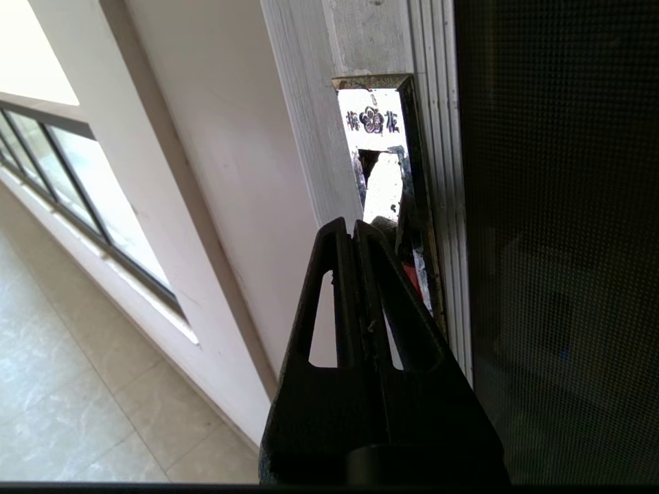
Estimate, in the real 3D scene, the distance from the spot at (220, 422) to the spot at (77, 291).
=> approximately 1.62 meters
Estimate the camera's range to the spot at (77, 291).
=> approximately 2.76 meters
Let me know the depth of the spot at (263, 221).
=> approximately 0.65 meters
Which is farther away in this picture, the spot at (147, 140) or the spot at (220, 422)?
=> the spot at (220, 422)
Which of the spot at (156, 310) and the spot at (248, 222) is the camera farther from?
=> the spot at (156, 310)
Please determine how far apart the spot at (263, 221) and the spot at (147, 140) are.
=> approximately 0.28 meters
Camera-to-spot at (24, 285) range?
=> approximately 2.99 meters
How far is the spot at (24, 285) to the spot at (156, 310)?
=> approximately 2.01 meters
